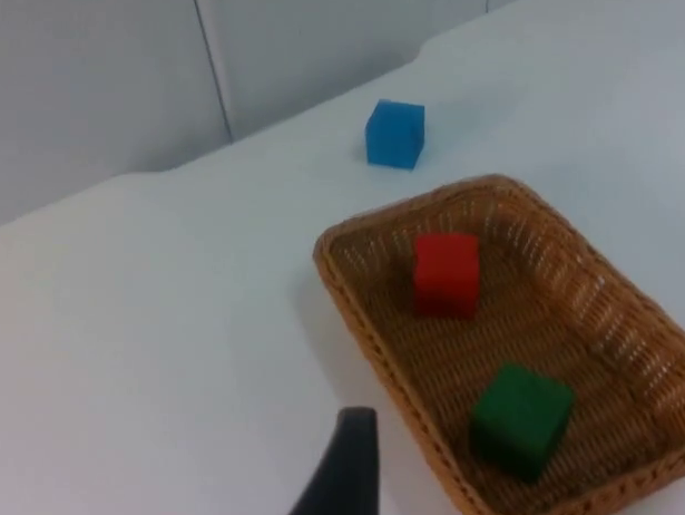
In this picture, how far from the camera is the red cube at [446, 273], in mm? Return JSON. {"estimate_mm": 525}
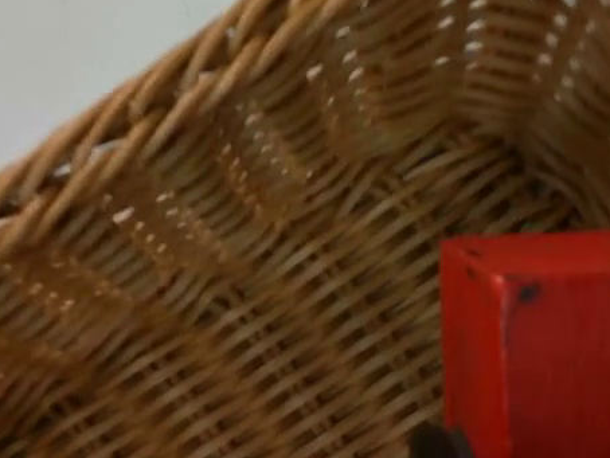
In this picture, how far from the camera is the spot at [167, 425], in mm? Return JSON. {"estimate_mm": 202}
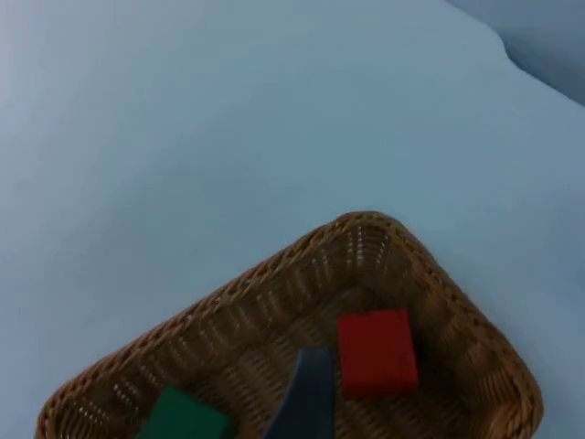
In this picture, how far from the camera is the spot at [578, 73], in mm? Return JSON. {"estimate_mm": 562}
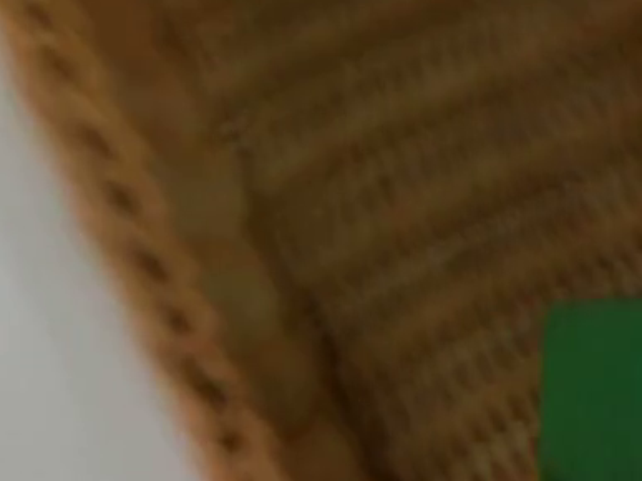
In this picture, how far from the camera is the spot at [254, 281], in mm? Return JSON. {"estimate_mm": 223}
